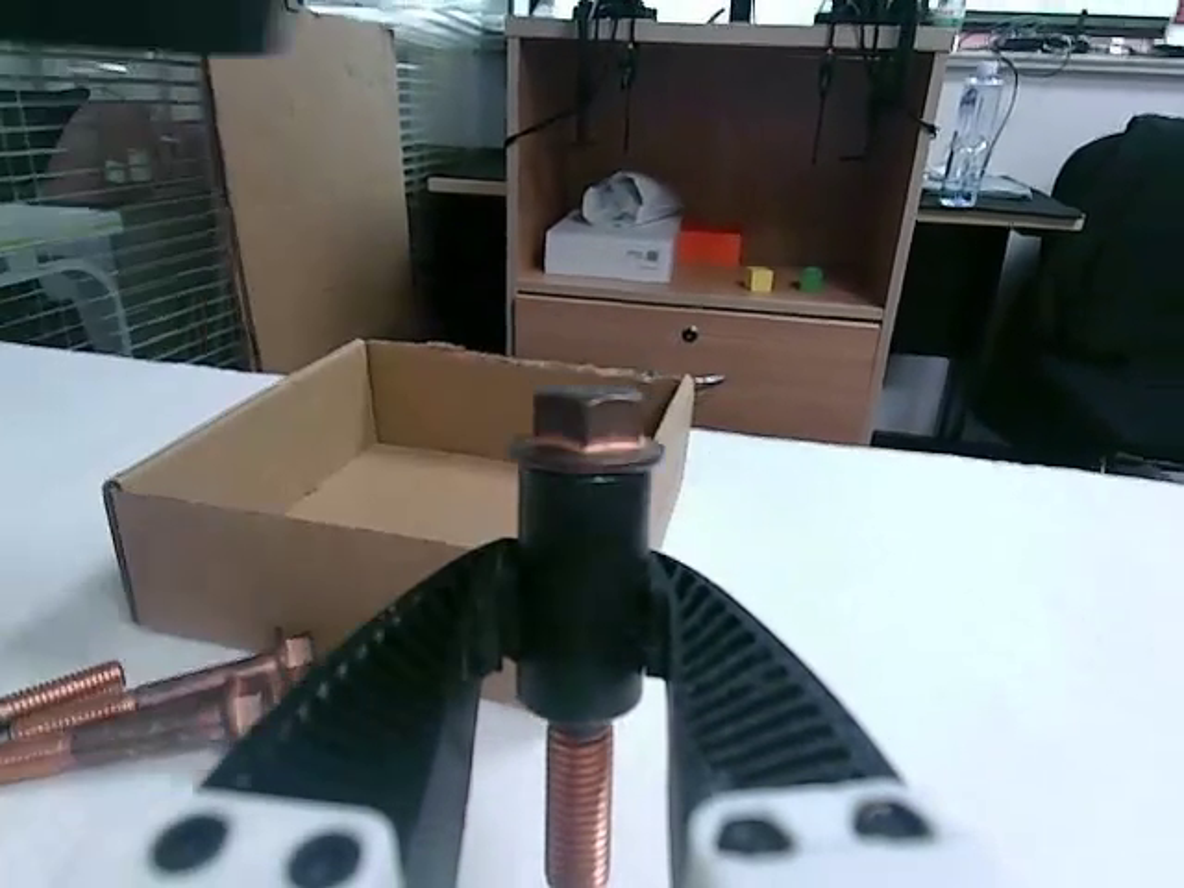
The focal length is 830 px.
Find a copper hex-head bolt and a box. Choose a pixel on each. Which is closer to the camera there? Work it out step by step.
Copper hex-head bolt: pixel (104, 676), depth ~ 23.4 cm
Box: pixel (585, 250), depth ~ 125.7 cm
Depths: 23.4 < 125.7
Closer to the camera: copper hex-head bolt
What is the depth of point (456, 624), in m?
0.111
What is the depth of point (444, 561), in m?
0.230
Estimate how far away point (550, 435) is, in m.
0.122
